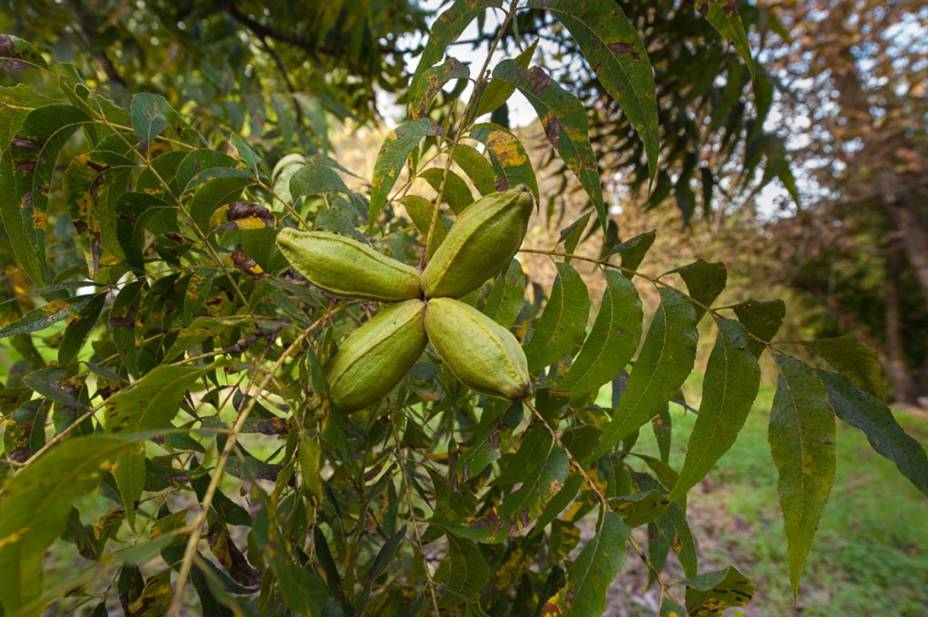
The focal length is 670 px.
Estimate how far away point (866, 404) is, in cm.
29.8
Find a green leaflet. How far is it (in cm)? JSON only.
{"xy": [802, 455], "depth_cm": 28.6}
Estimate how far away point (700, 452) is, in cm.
29.4
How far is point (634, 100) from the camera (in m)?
0.321
